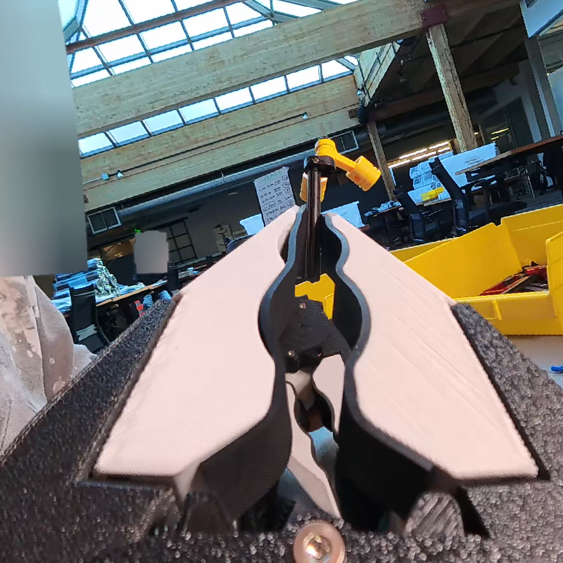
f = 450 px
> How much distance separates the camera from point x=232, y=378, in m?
0.080 meters
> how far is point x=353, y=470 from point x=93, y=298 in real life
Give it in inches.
159.4 inches
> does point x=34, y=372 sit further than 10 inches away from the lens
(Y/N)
Y
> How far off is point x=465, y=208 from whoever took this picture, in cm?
343.2 centimeters
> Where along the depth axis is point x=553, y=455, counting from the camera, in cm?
6.4 centimeters
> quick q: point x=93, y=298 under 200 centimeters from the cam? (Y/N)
N
